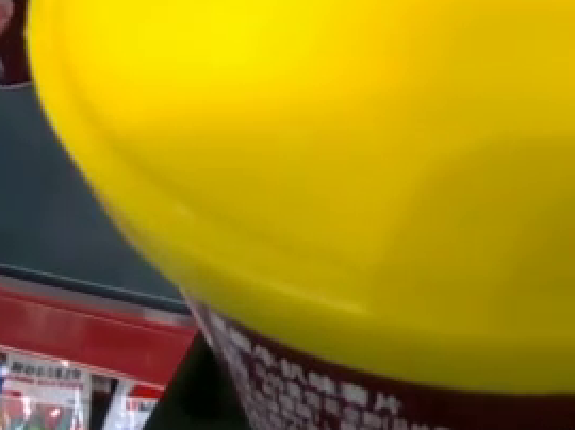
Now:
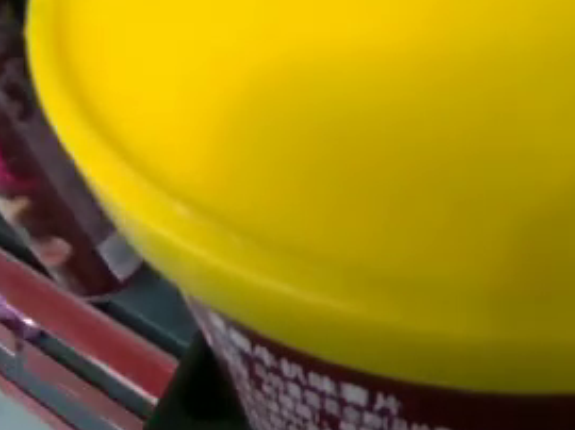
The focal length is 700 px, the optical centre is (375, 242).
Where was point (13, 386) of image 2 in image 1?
out of view
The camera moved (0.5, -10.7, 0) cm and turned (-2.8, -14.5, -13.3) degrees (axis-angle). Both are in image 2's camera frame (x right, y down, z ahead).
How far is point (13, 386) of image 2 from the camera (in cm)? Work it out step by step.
Same point in image 1: out of view, so can't triangulate
Estimated depth ~ 126.3 cm
